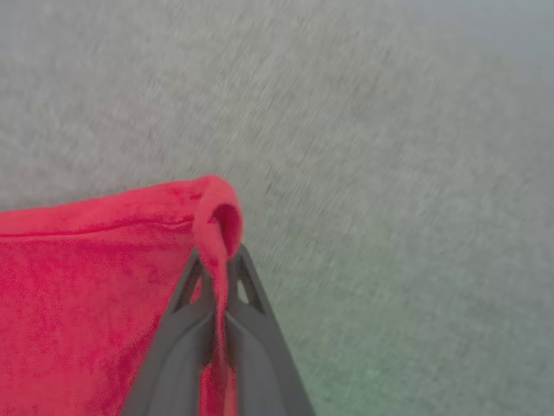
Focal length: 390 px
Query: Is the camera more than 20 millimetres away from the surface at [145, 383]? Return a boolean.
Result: True
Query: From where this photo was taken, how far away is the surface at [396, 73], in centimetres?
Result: Estimated at 16.6 centimetres.
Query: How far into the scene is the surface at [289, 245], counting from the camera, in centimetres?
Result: Roughly 13.9 centimetres.
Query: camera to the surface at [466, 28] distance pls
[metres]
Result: It's 0.180 metres away.
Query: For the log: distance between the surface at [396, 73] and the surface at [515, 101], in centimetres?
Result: About 5.2 centimetres, straight-line.
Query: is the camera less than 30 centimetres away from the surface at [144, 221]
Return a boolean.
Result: True
